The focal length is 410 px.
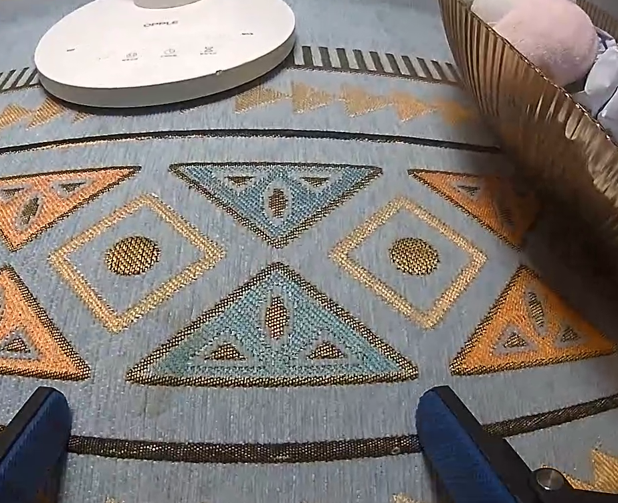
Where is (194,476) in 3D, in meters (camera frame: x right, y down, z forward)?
(-0.029, 0.060, 0.095)

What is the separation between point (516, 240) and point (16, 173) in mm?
220

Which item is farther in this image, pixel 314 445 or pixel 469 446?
pixel 314 445

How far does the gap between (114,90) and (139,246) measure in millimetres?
84

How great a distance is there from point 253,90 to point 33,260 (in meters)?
0.130

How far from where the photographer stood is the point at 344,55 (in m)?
0.226

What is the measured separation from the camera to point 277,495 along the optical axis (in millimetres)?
95

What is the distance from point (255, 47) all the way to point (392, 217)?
0.363 feet

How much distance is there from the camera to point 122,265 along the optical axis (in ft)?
0.420

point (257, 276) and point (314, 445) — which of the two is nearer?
point (314, 445)

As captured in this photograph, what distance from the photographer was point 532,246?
6.26 inches

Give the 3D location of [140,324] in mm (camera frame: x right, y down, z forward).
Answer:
(-51, 22, 118)

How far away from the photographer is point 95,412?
9.9 centimetres

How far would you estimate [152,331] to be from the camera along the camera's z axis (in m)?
0.117

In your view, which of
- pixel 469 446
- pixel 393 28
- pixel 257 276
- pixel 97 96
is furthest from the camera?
pixel 393 28

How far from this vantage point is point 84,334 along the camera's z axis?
0.369ft

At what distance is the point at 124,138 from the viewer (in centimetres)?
16.4

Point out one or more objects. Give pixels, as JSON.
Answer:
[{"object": "ribbed golden bowl", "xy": [592, 193]}]
